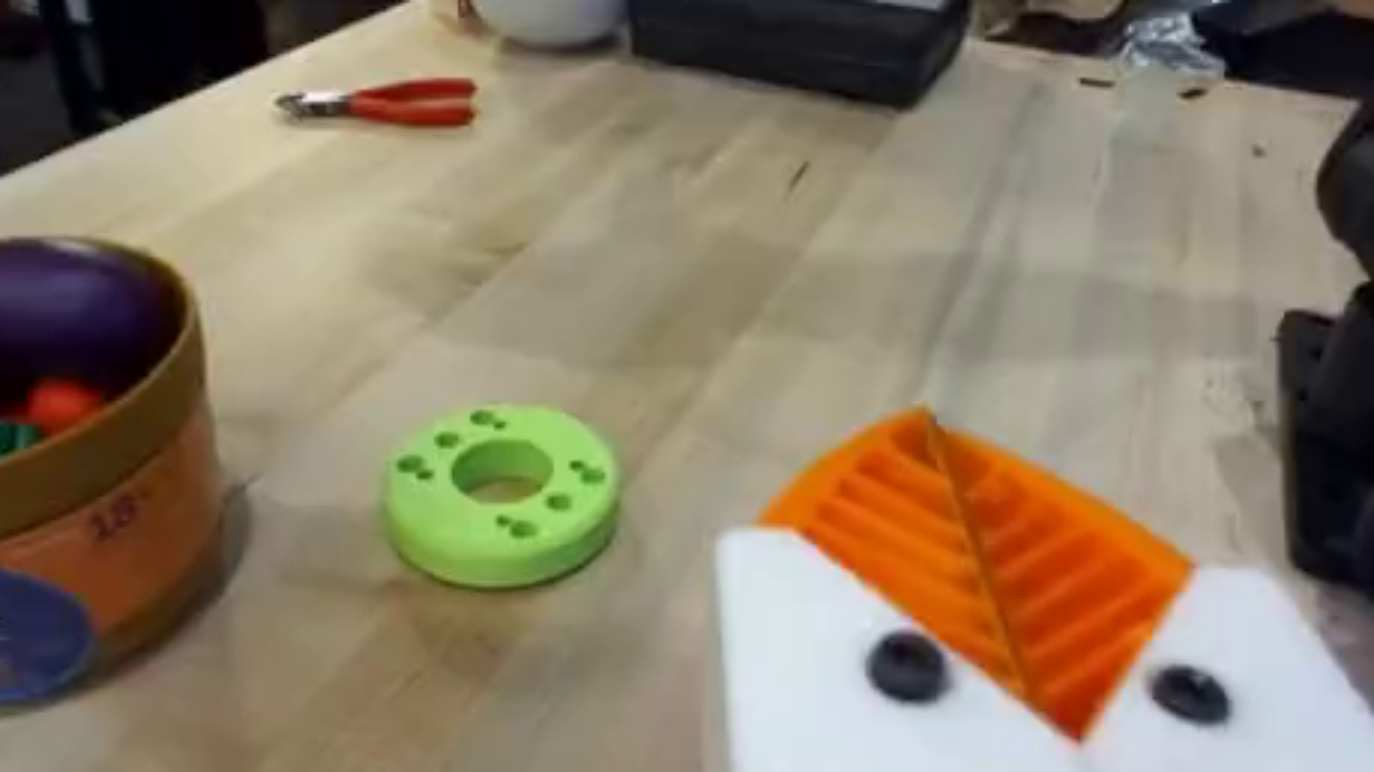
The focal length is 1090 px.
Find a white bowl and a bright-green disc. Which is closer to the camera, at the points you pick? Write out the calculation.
White bowl: pixel (549, 10), depth ≈ 81.5 cm
Bright-green disc: pixel (504, 477), depth ≈ 42.8 cm
Compare the depths: 42.8 < 81.5
Answer: bright-green disc
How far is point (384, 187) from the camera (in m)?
0.651
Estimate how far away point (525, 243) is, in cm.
60.0
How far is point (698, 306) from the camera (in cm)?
55.3
